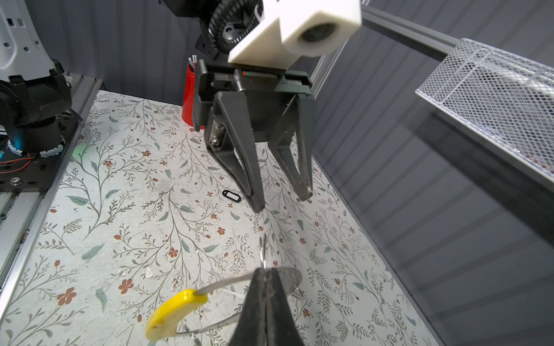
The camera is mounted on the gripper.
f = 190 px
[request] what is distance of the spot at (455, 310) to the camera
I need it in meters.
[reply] 0.442 meters.
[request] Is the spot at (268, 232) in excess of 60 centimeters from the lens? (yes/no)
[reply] No.
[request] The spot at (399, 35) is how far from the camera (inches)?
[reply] 22.5 inches.
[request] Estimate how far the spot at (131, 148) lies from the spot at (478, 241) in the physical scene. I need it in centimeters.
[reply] 79.8 centimeters.
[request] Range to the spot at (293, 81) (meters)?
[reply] 0.173 meters.
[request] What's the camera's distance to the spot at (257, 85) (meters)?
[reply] 0.148 meters.
